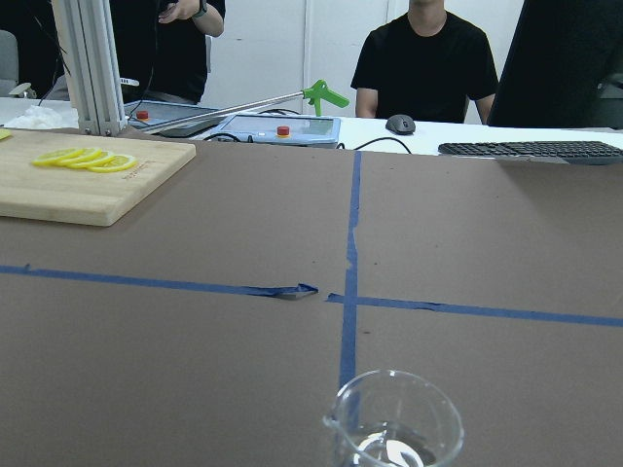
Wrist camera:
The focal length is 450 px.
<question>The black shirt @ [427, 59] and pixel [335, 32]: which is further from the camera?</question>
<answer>Pixel [335, 32].</answer>
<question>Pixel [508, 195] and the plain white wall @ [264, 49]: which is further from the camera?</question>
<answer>The plain white wall @ [264, 49].</answer>
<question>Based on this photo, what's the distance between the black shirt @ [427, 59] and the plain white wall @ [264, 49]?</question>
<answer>113.2 cm.</answer>
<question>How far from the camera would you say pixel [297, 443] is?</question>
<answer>23.4 cm.</answer>
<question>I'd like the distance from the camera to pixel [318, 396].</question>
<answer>26.2 cm.</answer>
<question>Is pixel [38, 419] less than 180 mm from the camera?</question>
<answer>No.</answer>
